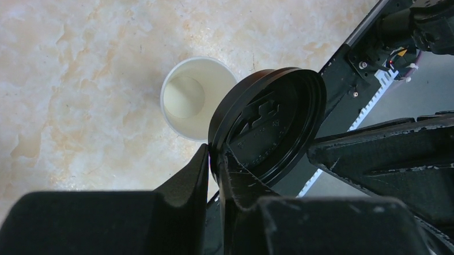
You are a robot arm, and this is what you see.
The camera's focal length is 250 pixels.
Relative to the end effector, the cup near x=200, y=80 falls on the left.
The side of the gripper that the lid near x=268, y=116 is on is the right.
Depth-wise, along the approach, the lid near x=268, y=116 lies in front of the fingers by 21 mm.
